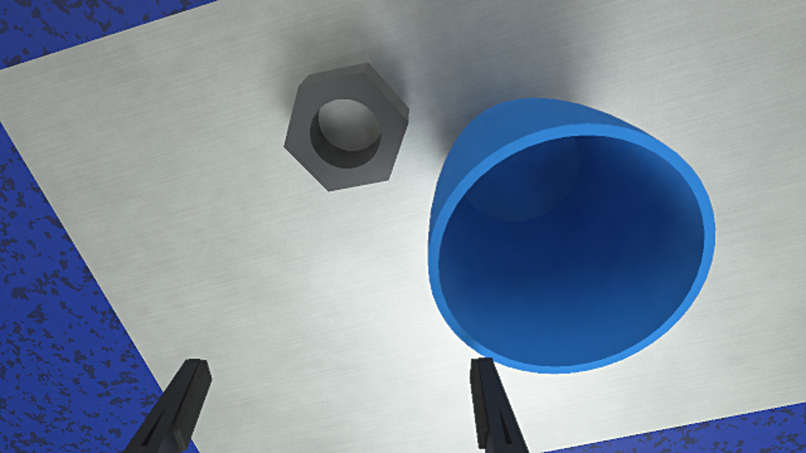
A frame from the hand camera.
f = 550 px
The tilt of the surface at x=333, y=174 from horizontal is 1°.
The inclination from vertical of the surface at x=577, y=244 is 11°.
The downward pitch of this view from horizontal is 65°.
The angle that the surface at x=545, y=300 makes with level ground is 83°.
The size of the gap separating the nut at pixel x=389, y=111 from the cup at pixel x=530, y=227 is 0.016 m.
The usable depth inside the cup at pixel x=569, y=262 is 0.073 m.
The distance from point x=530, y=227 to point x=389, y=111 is 0.071 m.
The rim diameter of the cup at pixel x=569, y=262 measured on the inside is 0.066 m.
